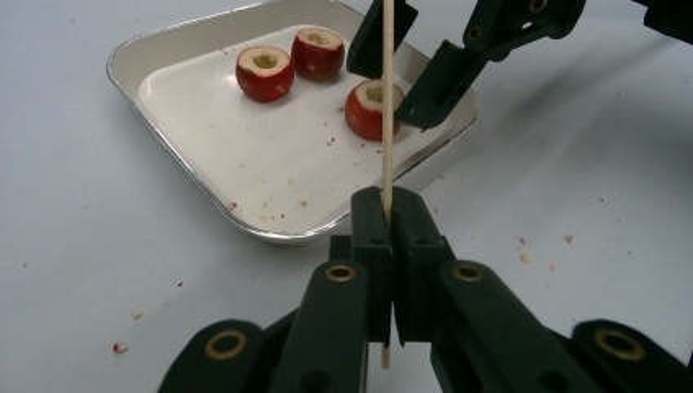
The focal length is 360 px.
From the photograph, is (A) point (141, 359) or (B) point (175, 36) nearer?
(A) point (141, 359)

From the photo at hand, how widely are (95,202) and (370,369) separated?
0.414 ft

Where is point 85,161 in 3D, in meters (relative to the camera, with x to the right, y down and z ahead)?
(-0.115, -0.016, 0.155)

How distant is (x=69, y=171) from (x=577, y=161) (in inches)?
10.11

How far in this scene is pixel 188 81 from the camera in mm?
193

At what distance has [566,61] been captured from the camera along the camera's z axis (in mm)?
273

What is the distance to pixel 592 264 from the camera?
6.31 inches

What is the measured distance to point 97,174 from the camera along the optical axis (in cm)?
15.2

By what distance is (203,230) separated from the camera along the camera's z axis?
0.143m

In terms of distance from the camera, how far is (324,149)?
17.5 centimetres

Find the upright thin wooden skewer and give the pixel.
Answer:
[389, 99]

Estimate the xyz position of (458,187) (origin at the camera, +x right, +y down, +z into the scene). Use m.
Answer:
(0.056, -0.005, 0.177)

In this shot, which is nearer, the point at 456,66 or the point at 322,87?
the point at 456,66

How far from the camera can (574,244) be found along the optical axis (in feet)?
0.544

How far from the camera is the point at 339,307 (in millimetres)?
60

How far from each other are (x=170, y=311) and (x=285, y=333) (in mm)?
78

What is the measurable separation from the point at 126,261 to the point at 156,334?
0.032m

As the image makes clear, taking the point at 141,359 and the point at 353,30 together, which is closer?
the point at 141,359
